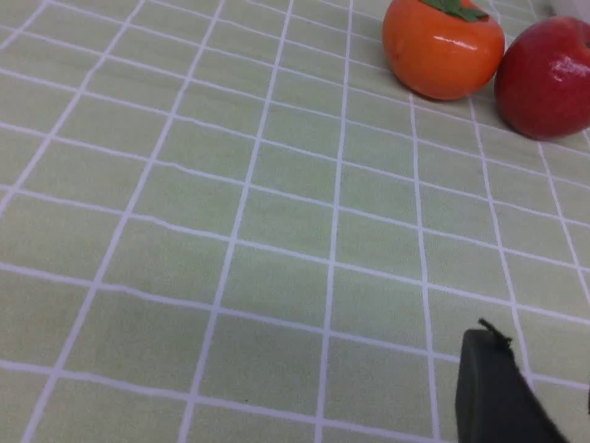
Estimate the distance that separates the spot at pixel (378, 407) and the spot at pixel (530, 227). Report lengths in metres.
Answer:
Measured in 3D, the distance from the spot at pixel (378, 407) to the spot at pixel (530, 227) is 0.154 m.
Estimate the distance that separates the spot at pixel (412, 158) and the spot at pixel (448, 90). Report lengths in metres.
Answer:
Measured in 3D, the distance from the spot at pixel (412, 158) to the spot at pixel (448, 90) is 0.068 m.
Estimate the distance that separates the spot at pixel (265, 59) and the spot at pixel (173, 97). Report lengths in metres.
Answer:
Measured in 3D, the distance from the spot at pixel (265, 59) to the spot at pixel (173, 97) is 0.079 m.
